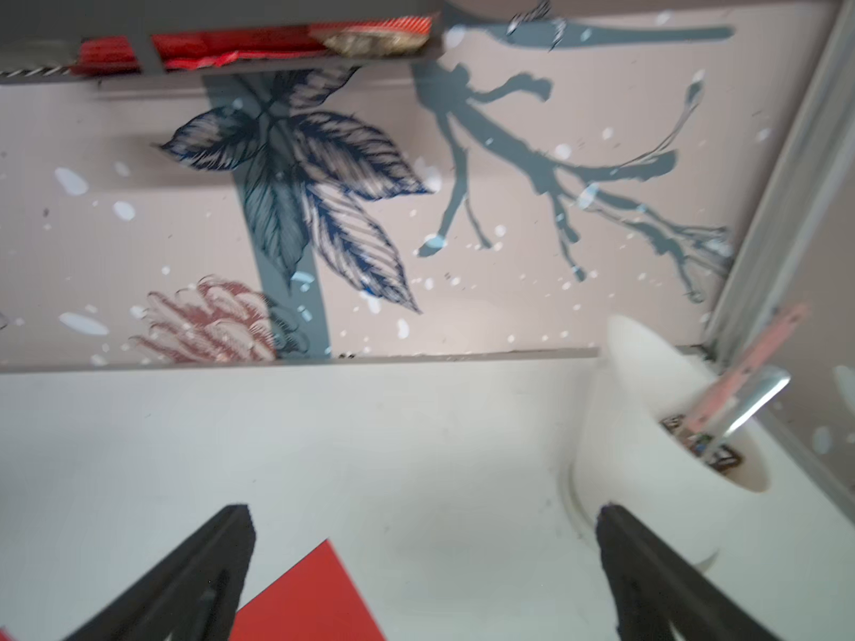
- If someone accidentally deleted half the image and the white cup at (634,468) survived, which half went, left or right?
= left
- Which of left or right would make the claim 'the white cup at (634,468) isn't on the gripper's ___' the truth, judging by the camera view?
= left
